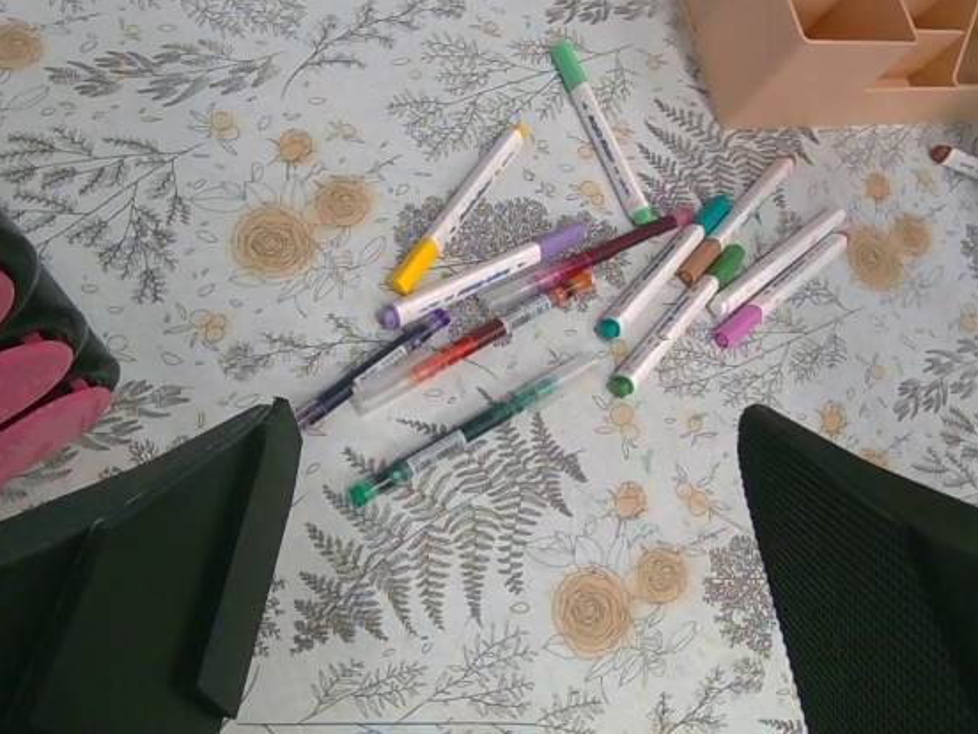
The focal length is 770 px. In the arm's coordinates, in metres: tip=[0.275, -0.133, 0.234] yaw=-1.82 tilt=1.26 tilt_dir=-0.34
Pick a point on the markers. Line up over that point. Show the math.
Markers: pixel (567, 282)
Where the gripper would land: (378, 525)
Offset right in the image ≈ 0.090 m
Offset up in the image ≈ 0.129 m
Image right, in the arm's axes = (cos(yaw), sin(yaw)) = (cos(-1.82), sin(-1.82)) = (-0.247, -0.969)
Image up, in the arm's axes = (-sin(yaw), cos(yaw)) = (0.969, -0.247)
Move = offset right × image right + offset up × image up = 0.090 × (-0.247, -0.969) + 0.129 × (0.969, -0.247) = (0.103, -0.119) m
New position = tip + move = (0.275, -0.133) + (0.103, -0.119) = (0.378, -0.252) m
Length of the move = √(0.103² + (-0.119)²) = 0.157 m
Lined up to begin with (within 0.02 m)? 0.157 ≥ 0.02, so no
